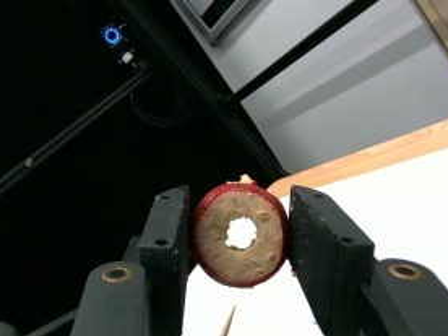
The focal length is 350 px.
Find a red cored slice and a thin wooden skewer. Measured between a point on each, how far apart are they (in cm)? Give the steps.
Red cored slice: pixel (237, 267), depth ≈ 9.9 cm
Thin wooden skewer: pixel (229, 322), depth ≈ 37.3 cm
Difference across the image ≈ 11.6 cm
Depth difference = 37.3 − 9.9 = 27.4 cm
Straight-line distance = √(difference across the image² + depth difference²) = √(11.6² + 27.4²) = 29.8 cm
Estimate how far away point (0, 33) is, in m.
1.16
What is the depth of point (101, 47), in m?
1.37
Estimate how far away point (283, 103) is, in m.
1.68
